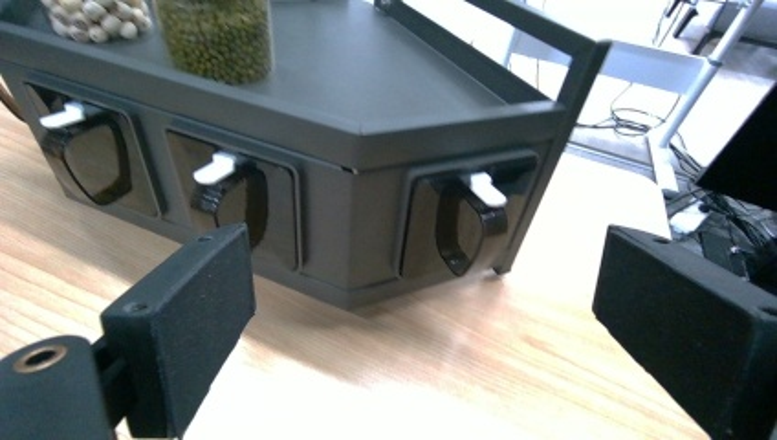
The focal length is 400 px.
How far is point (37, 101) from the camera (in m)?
0.246
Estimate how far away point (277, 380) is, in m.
0.245
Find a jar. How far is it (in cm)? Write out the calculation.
Pixel: (217, 32)
Edge pixels: (165, 42), (270, 42)
Size in the image = 270 - 165 = 105 px
Real size ~ 5.8 cm
Depth = focal length * real size / size in the image = 400 * 5.8 / 105 = 22.1 cm
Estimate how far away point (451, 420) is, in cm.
23.7
